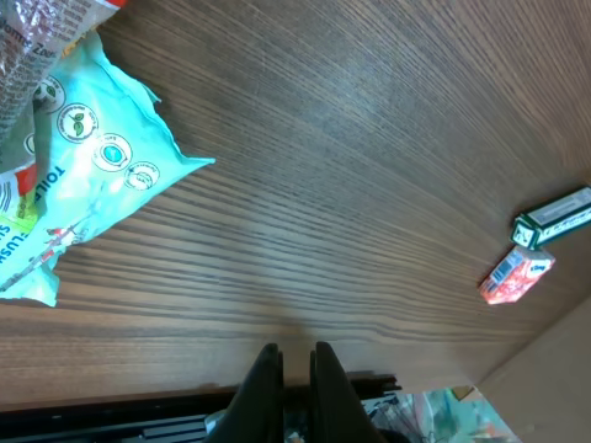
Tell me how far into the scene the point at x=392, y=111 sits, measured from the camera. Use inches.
Roughly 9.3 in from the viewpoint.
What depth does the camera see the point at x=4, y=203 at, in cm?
It's about 12.9 cm away.
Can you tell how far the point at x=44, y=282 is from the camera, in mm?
Depth: 175 mm.
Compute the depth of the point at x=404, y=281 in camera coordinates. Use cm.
It's about 38.6 cm away.
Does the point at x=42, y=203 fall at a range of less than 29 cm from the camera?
Yes
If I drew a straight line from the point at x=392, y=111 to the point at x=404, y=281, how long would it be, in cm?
Around 20.0 cm.
